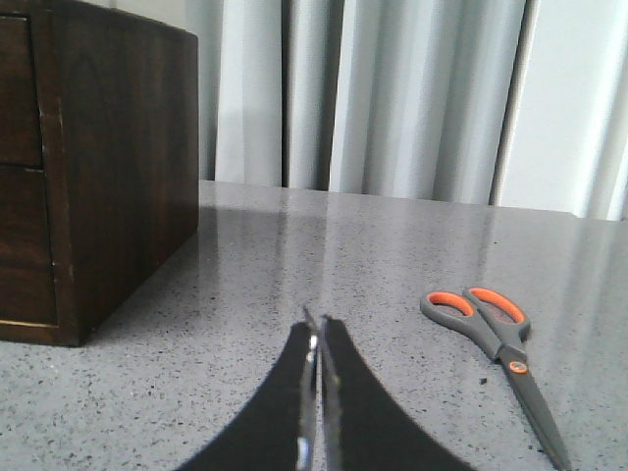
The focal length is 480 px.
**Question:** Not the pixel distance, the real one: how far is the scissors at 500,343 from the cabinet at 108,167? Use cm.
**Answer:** 29.0

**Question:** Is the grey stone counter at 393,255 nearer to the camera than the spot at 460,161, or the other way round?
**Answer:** grey stone counter at 393,255

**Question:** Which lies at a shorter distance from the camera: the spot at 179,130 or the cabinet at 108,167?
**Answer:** cabinet at 108,167

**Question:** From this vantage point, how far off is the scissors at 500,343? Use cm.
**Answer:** 33.0

